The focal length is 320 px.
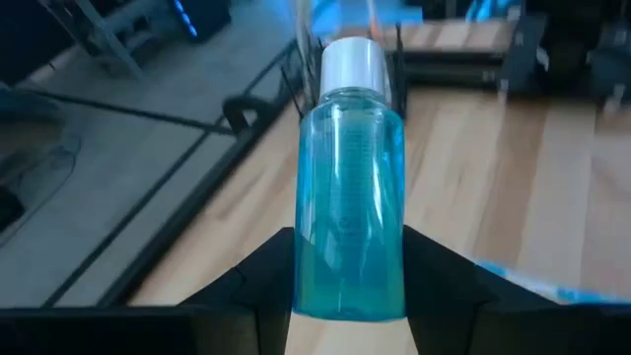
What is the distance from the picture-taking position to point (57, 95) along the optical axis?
340.1 centimetres

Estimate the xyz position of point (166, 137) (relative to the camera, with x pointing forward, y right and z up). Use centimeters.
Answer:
(221.8, -105.6, 30.0)

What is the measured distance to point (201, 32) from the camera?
3175 millimetres

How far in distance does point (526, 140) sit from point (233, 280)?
387mm

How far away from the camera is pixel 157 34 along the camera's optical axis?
322.6cm

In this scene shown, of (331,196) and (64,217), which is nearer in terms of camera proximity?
(331,196)

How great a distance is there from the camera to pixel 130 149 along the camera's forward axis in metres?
2.251

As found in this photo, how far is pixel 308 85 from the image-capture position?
1.397 feet

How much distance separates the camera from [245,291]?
63 millimetres

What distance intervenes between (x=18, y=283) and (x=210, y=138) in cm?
126.5

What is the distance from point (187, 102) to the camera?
8.108 feet

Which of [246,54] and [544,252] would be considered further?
[246,54]

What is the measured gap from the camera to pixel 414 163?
0.379 meters

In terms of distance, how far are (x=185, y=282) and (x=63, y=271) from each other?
1.764 m

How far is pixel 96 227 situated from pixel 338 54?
2.130 metres

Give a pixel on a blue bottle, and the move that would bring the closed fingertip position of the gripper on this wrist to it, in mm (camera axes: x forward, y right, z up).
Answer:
(351, 197), offset (-16, 0, 14)

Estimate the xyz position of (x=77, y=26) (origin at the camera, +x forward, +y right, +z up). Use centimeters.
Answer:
(279.2, -212.3, 136.5)

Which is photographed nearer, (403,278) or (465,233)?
(403,278)
